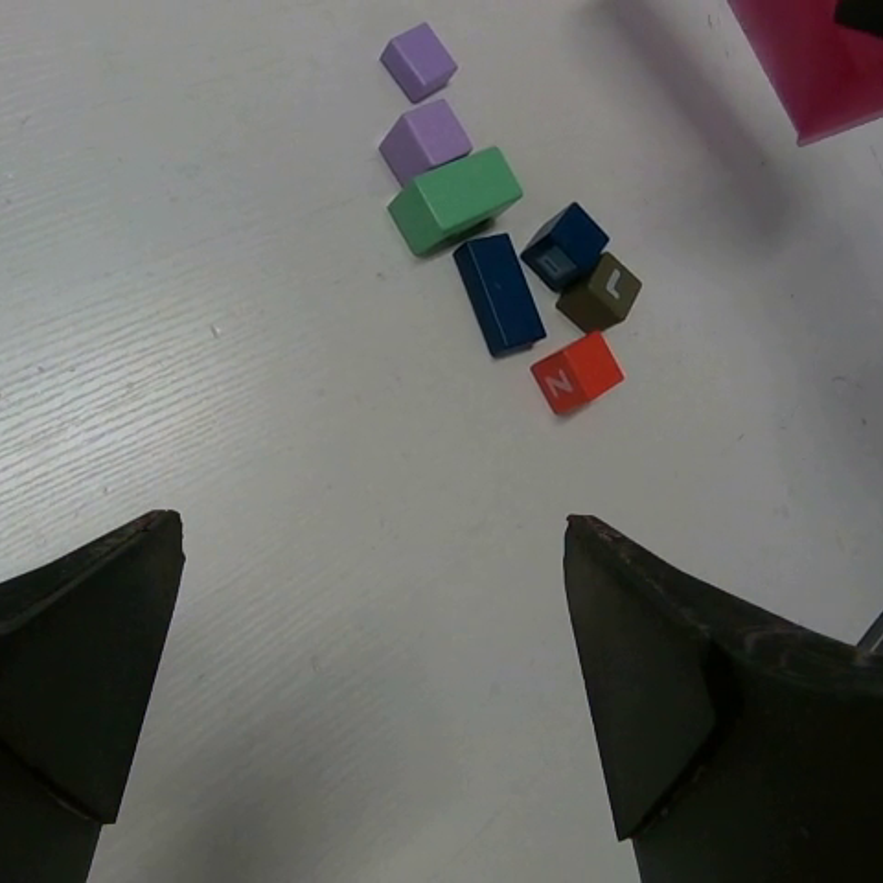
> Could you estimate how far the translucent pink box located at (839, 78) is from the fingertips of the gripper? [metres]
About 0.417 metres.
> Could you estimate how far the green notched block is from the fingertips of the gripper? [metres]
About 0.245 metres.
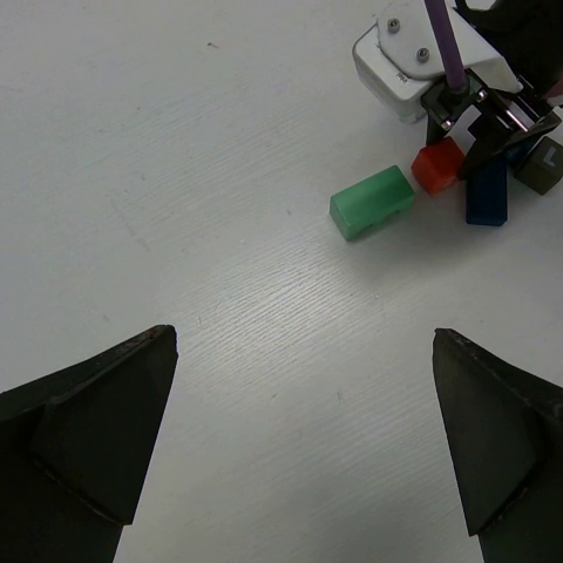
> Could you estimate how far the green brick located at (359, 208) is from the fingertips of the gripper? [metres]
About 0.215 metres.
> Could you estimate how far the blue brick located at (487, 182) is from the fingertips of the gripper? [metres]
About 0.282 metres.
